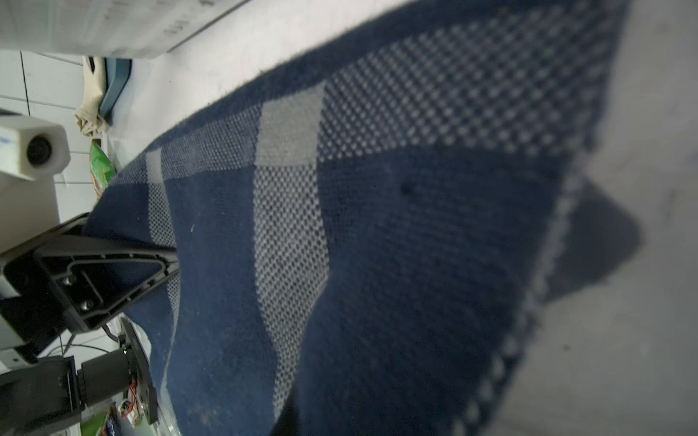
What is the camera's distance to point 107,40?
15.0 centimetres

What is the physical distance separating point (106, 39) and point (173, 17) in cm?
5.2

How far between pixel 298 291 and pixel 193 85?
0.558 ft

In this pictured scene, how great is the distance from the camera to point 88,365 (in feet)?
1.165

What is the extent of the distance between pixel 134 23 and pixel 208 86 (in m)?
0.042

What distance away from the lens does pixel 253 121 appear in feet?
0.287

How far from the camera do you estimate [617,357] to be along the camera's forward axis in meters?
0.051

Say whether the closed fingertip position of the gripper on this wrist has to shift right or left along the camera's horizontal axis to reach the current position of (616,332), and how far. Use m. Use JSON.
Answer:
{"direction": "right", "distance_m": 0.056}

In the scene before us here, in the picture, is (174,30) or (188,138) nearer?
(188,138)

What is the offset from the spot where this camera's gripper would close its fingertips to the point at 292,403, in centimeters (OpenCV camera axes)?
(-1.4, -0.4, -2.9)

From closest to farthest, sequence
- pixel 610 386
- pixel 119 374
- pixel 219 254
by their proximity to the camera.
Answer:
pixel 610 386
pixel 219 254
pixel 119 374

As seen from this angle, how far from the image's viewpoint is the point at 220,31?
0.475 feet

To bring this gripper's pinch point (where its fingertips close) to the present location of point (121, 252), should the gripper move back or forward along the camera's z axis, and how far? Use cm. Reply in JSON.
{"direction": "forward", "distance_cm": 5.9}

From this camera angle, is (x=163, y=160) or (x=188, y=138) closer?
(x=188, y=138)

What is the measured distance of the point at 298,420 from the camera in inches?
2.39

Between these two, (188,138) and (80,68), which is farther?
(80,68)

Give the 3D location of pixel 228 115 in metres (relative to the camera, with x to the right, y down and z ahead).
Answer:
(-0.045, -0.038, 0.097)

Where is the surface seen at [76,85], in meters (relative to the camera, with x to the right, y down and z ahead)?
(-0.547, -0.254, 0.499)

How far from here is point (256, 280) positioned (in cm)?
10.2

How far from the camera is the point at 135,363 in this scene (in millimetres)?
378

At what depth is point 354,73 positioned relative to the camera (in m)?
0.062

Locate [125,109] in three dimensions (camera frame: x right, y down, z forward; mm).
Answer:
(-308, -143, 345)

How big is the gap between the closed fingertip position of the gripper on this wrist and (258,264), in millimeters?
48

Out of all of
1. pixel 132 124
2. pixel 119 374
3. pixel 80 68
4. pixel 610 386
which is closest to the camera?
pixel 610 386

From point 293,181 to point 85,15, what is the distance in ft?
0.484

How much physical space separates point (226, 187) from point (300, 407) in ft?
0.259

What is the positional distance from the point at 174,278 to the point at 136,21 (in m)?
0.146
